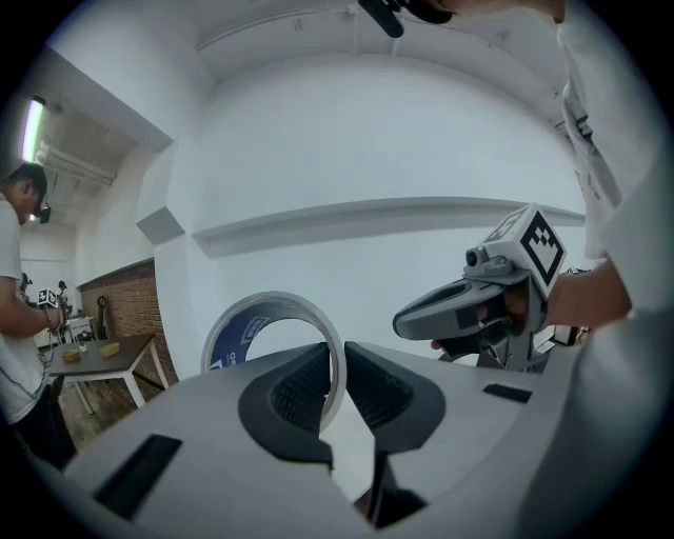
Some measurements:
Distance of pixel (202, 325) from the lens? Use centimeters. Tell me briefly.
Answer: Somewhere near 77.1 cm.
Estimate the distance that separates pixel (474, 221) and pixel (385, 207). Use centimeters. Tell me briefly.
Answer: Roughly 70.0 cm.
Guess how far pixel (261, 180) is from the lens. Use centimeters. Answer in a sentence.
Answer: Pixel (261, 180) sits about 76.4 cm away.
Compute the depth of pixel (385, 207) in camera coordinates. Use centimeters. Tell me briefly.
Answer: 88.5 cm, roughly.
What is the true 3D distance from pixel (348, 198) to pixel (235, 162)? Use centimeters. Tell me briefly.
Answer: ~73.1 cm
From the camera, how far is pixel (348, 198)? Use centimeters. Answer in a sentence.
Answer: Its depth is about 76.6 cm.
